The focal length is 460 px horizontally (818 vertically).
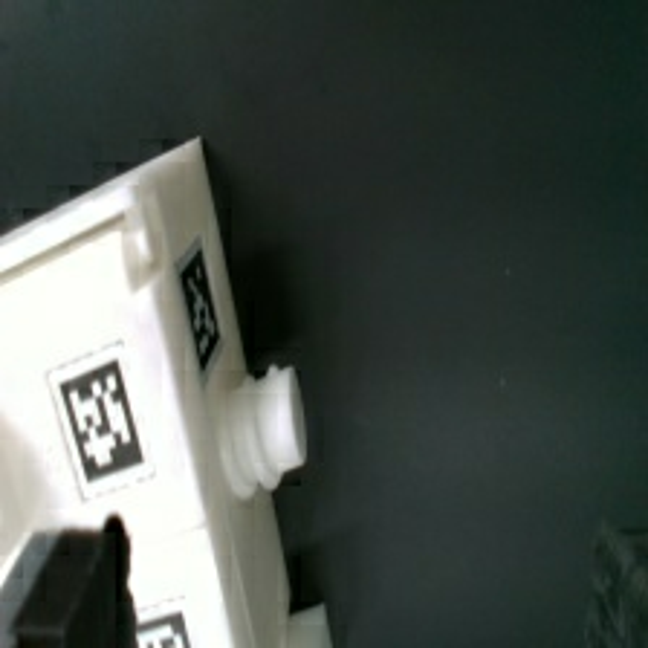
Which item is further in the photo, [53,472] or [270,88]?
[270,88]

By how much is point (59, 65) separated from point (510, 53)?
0.559 feet

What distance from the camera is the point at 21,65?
0.583 ft

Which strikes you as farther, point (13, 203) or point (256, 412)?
point (13, 203)

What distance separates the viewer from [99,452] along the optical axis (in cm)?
14.1

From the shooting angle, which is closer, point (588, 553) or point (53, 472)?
point (53, 472)

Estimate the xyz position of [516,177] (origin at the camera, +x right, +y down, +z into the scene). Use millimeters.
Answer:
(71, -30, 174)

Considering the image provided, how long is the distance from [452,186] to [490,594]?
10.7 centimetres

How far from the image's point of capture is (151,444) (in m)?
0.139

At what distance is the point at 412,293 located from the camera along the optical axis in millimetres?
185

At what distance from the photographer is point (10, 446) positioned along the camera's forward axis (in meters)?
0.142

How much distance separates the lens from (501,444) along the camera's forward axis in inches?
7.63

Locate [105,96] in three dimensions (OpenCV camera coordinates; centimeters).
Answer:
(-8.7, -4.8, 17.8)

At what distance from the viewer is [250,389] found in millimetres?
162

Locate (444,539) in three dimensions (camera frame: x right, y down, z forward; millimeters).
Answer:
(51, 55, 204)

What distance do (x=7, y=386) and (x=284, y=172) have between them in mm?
100

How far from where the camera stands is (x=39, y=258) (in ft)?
0.430

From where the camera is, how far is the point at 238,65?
0.568 ft

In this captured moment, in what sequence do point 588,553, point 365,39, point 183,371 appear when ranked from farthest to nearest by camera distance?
point 588,553 > point 365,39 > point 183,371

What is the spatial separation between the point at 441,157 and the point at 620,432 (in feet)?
0.329

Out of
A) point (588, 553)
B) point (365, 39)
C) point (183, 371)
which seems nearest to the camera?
point (183, 371)

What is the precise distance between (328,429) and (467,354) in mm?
61

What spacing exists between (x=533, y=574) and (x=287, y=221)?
0.139m
